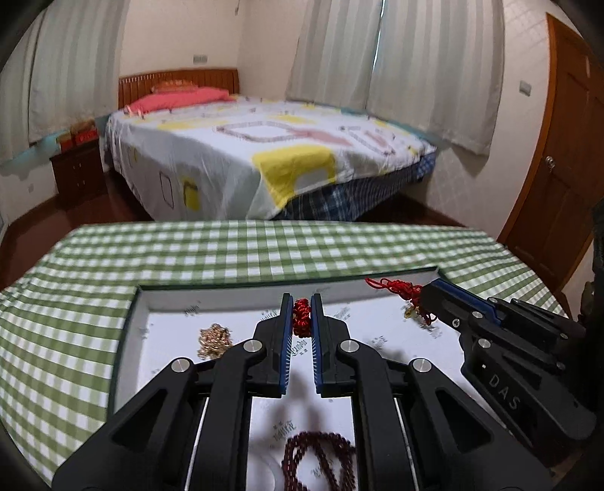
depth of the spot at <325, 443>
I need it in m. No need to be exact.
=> 0.12 m
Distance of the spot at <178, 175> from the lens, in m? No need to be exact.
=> 0.52 m
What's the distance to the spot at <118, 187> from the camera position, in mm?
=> 1427 mm
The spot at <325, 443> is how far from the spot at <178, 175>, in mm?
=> 607 mm
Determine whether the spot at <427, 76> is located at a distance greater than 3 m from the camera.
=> No
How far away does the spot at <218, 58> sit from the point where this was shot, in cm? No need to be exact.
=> 183 cm
